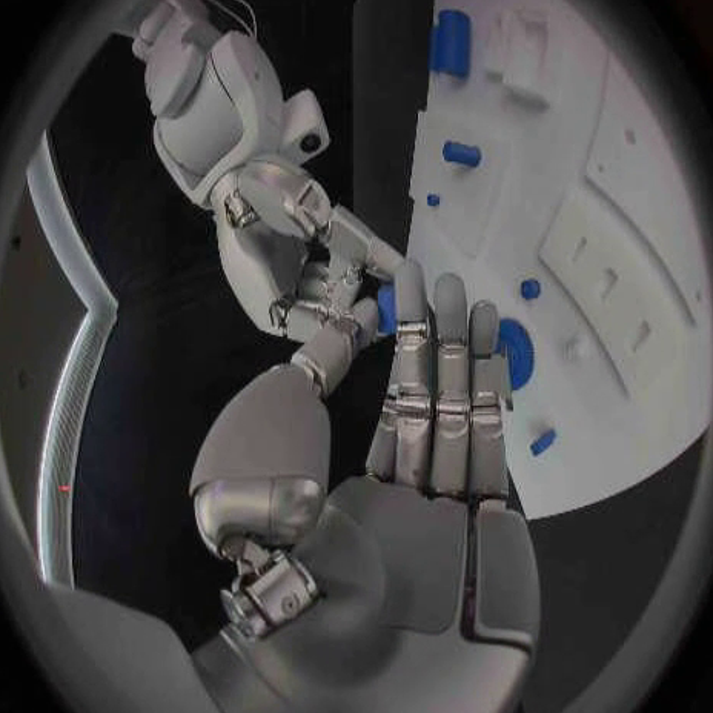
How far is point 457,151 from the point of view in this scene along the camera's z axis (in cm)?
14.4

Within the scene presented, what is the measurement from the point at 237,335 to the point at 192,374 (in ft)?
0.83

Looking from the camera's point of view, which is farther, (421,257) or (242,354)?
(242,354)

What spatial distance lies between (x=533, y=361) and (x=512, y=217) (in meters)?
0.11

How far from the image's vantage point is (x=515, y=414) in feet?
0.64

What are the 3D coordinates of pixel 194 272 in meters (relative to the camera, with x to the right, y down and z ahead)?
(-1.074, -0.449, 1.102)

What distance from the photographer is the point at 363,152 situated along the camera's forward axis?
0.47 meters

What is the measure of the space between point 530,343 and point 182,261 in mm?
1815

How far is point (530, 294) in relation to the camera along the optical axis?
139mm

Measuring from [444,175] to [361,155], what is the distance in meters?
0.41

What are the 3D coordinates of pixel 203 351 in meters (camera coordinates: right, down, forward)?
(-0.708, -0.023, 0.819)

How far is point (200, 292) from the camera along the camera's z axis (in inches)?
39.63

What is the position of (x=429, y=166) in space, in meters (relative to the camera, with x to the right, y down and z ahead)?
(0.095, -0.200, 0.223)

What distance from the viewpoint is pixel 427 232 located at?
0.950ft

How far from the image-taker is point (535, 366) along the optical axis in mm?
157

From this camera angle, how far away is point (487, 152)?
0.14 m

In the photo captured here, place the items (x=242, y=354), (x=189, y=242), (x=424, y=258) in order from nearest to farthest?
(x=424, y=258) → (x=242, y=354) → (x=189, y=242)

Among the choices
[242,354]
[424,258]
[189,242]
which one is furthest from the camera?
[189,242]

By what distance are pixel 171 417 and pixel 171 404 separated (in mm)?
52

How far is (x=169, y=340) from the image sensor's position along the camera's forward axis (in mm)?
858

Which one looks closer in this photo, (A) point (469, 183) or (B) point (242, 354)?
(A) point (469, 183)

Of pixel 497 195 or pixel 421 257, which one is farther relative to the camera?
pixel 421 257

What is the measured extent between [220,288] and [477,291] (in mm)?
1227
